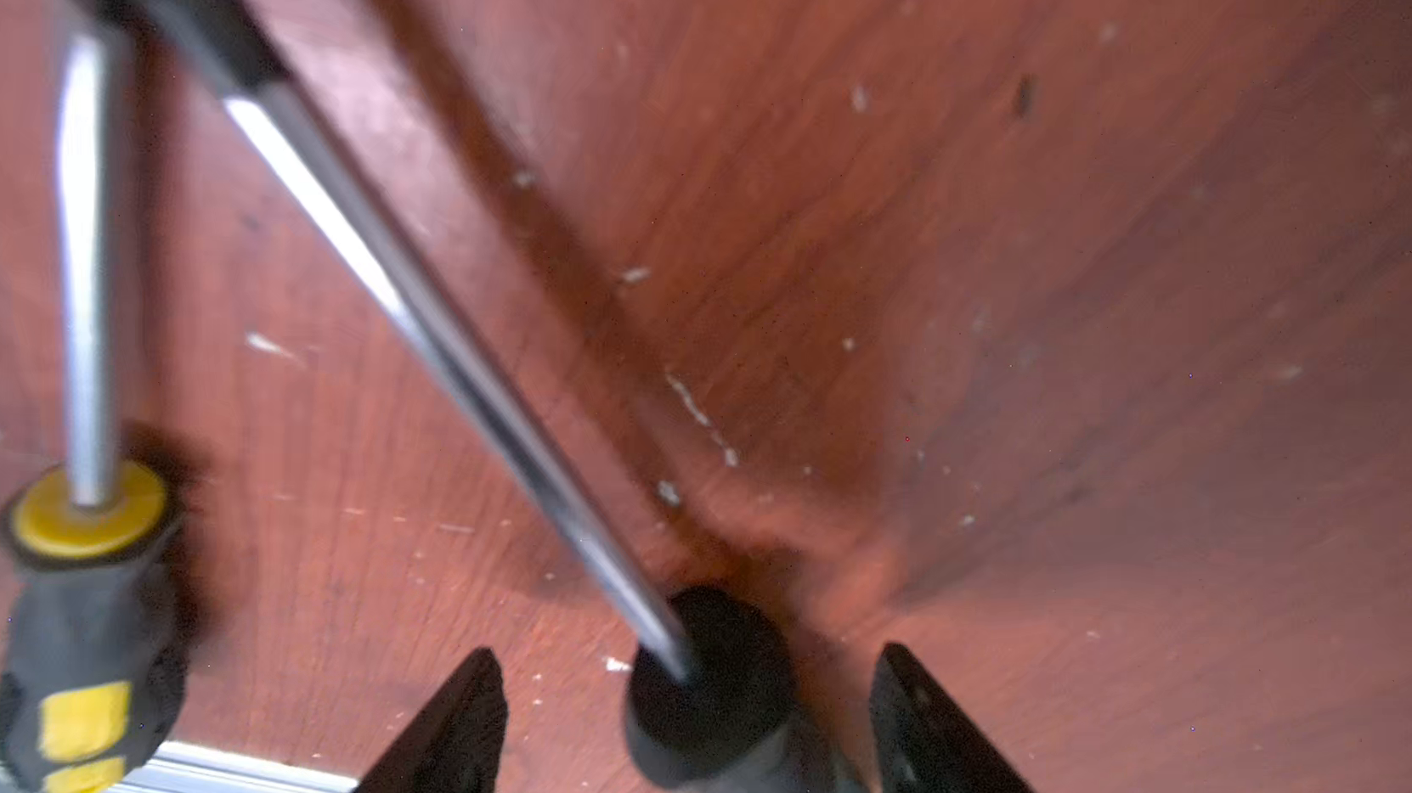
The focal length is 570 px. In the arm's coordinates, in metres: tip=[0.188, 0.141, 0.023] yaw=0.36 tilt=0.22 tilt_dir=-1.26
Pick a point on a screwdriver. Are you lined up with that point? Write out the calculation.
Screwdriver: at (728, 741)
Spot straight below the gripper: (688, 680)
Offset right in the picture ≈ 0.006 m
Offset up in the picture ≈ 0.000 m
Picture right, in the arm's axes = (cos(yaw), sin(yaw)) = (cos(0.36), sin(0.36)) = (0.936, 0.352)
Picture up, in the arm's axes = (-sin(yaw), cos(yaw)) = (-0.352, 0.936)
Move = offset right × picture right + offset up × picture up = 0.006 × (0.936, 0.352) + 0.000 × (-0.352, 0.936) = (0.006, 0.002) m
Target = tip + move = (0.188, 0.141) + (0.006, 0.002) = (0.194, 0.143) m
Length of the move = √(0.006² + 0.002²) = 0.006 m
Lined up (within 0.02 m)? 0.006 < 0.02, so yes
